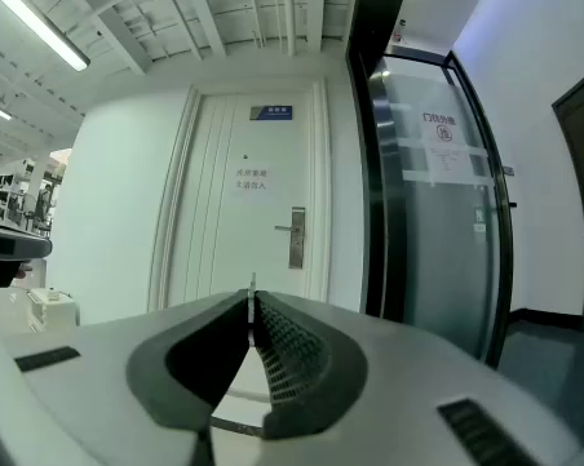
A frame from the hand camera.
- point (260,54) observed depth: 53 in
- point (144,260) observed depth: 39 in
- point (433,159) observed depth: 43 in
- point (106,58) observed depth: 37 in
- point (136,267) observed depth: 39 in
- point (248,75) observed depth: 51 in
